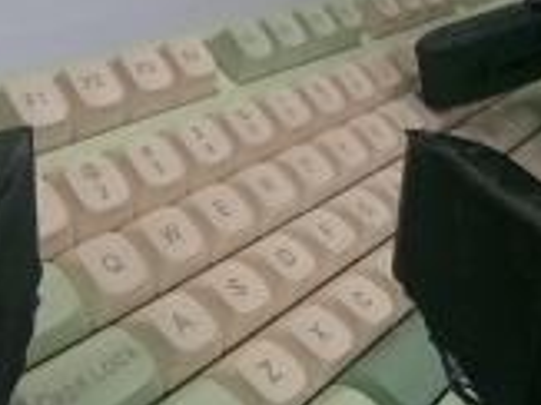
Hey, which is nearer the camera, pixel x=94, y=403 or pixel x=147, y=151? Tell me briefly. Pixel x=94, y=403 is closer.
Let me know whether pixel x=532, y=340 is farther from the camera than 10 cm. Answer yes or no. No.
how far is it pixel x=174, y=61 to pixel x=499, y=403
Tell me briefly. Approximately 14.5 cm.
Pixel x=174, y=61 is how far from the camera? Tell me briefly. Approximately 20.4 cm.
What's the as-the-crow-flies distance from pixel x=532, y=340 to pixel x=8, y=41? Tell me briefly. That's roughly 21.1 cm.
